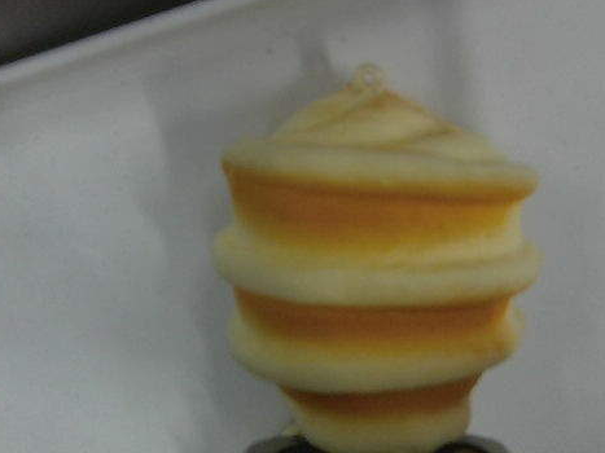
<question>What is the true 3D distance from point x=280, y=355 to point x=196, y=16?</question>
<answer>Around 7.1 centimeters, point to point.</answer>
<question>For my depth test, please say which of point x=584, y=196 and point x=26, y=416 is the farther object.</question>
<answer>It's point x=26, y=416.</answer>
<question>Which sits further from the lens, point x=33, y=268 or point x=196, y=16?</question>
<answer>Point x=33, y=268 is further away.</answer>
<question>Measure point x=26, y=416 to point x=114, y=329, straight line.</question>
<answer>Around 4.1 centimeters, point to point.</answer>
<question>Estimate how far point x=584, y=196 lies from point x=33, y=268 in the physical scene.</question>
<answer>They're about 13.6 centimeters apart.</answer>
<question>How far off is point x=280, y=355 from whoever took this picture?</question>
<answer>Estimated at 11.5 centimeters.</answer>
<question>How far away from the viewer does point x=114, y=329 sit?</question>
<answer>I'd estimate 16.0 centimeters.</answer>
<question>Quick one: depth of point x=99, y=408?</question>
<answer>The camera is 17.2 centimeters from point x=99, y=408.</answer>
